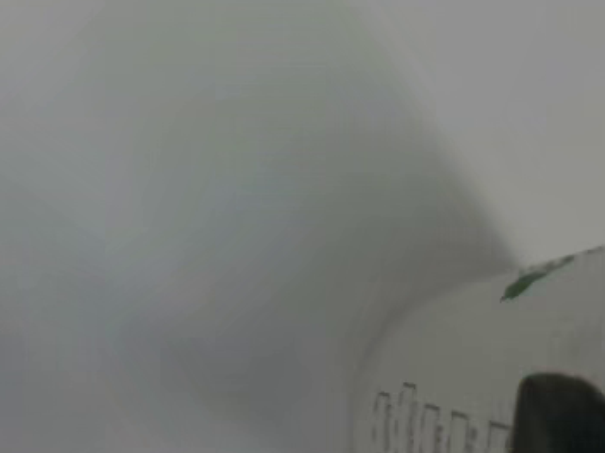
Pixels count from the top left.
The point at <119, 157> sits 23 cm from the camera.
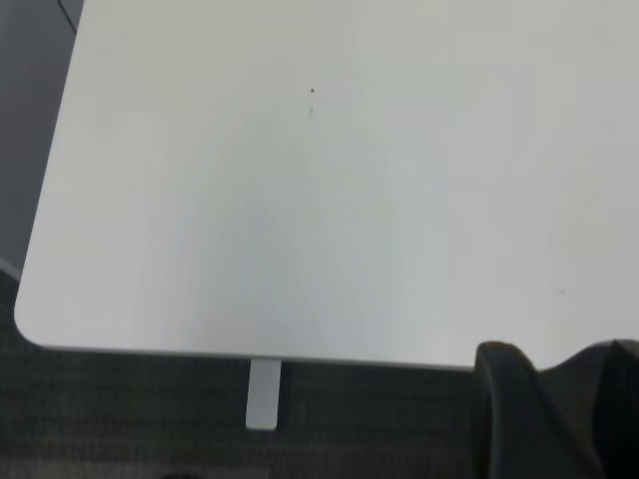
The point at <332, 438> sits 127 cm from the camera.
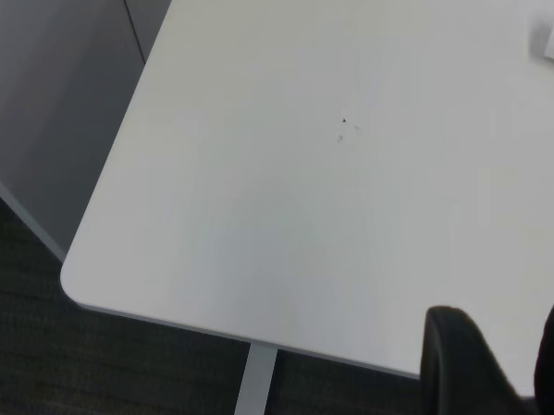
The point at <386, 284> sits 49 cm from the camera.
